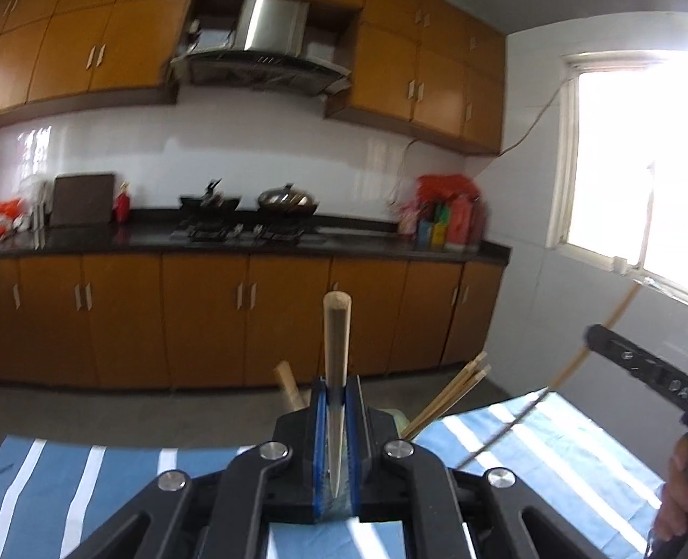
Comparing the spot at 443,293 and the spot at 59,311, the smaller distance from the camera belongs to the spot at 59,311.
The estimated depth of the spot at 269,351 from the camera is 1.52 m.
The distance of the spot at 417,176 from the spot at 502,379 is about 1.47 m.
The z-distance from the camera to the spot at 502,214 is 1.96 m.
